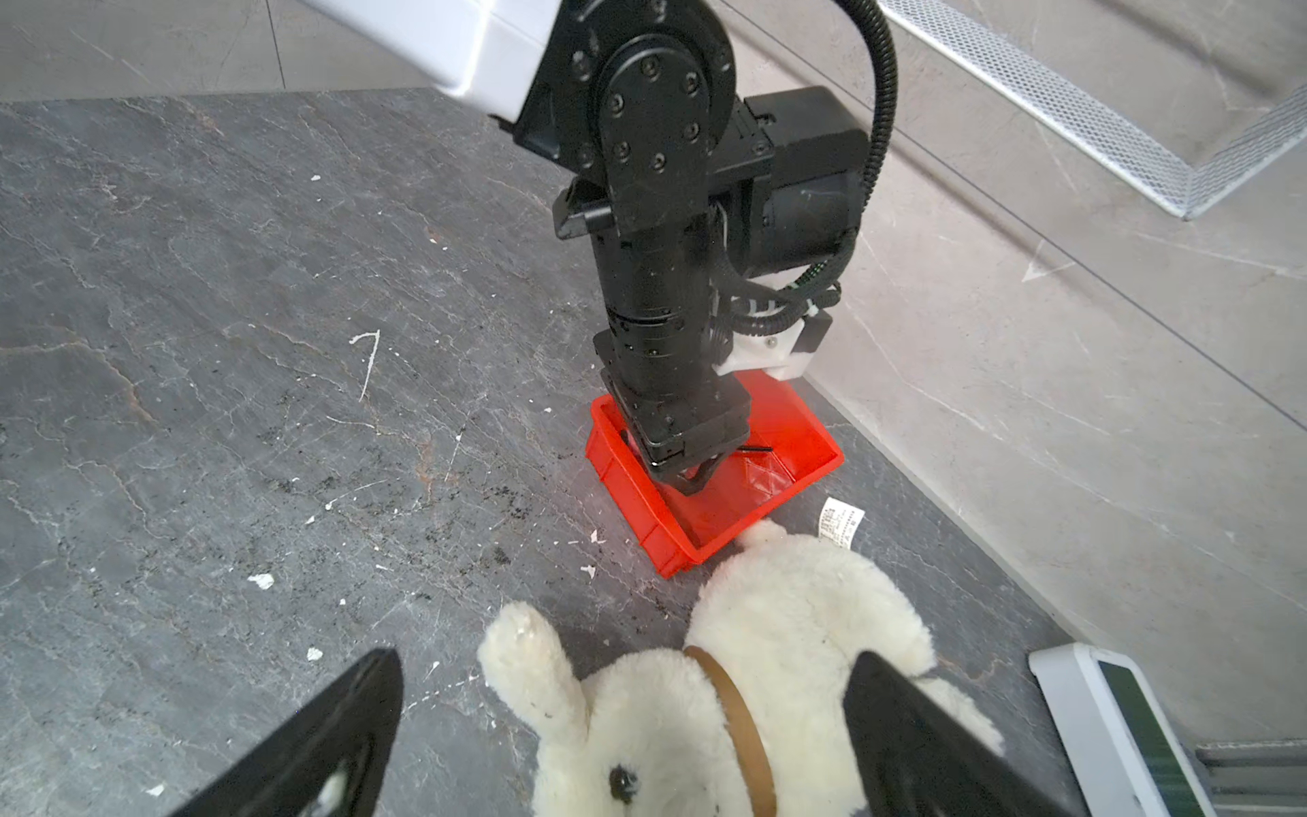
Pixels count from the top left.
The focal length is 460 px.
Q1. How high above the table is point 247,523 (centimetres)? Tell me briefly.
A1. Measured up from the table, point 247,523 is at 0.0 cm.

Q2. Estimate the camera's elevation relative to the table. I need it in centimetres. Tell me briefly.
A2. The camera is 32.6 cm above the table.

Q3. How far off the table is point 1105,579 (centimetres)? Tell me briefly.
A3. Relative to the table, the height of point 1105,579 is 4.0 cm.

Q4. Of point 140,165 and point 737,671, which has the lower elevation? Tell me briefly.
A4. Of point 140,165 and point 737,671, point 140,165 is lower.

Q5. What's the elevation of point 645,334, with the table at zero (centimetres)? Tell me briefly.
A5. Relative to the table, the height of point 645,334 is 18.4 cm.

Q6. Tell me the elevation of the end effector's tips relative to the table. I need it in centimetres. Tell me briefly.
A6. To bring its tips level with the table, the hand must descend 22.5 cm.

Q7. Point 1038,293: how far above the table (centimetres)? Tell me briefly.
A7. Measured up from the table, point 1038,293 is at 18.6 cm.

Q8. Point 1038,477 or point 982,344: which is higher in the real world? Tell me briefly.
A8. Of point 1038,477 and point 982,344, point 982,344 is higher.

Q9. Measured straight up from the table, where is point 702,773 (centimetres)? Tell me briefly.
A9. Measured up from the table, point 702,773 is at 9.5 cm.

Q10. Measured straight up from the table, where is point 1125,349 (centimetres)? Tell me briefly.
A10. Measured up from the table, point 1125,349 is at 19.1 cm.

